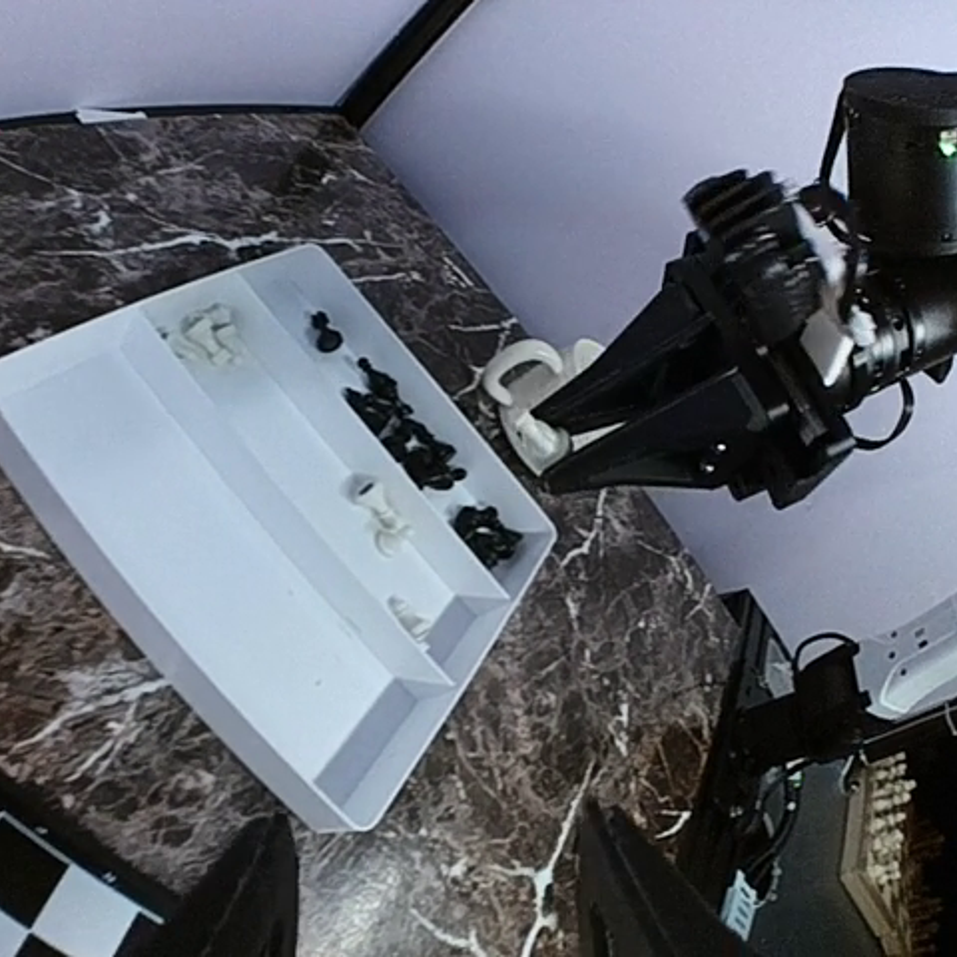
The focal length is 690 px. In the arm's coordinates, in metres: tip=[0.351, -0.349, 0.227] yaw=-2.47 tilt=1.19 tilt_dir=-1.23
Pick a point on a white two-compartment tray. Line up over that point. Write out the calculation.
White two-compartment tray: pixel (192, 483)
Spot straight below the gripper: (115, 873)
Offset right in the picture ≈ 0.006 m
Offset up in the picture ≈ 0.196 m
Picture right, in the arm's axes = (cos(yaw), sin(yaw)) = (cos(-2.47), sin(-2.47)) = (-0.783, -0.622)
Picture up, in the arm's axes = (-sin(yaw), cos(yaw)) = (0.622, -0.783)
Move = offset right * picture right + offset up * picture up = 0.006 * (-0.783, -0.622) + 0.196 * (0.622, -0.783) = (0.117, -0.157) m
Goal = tip + move = (0.351, -0.349) + (0.117, -0.157) = (0.468, -0.506) m
Length of the move = sqrt(0.117^2 + (-0.157)^2) = 0.196 m
Lined up already (within 0.02 m)? 0.196 >= 0.02, so no
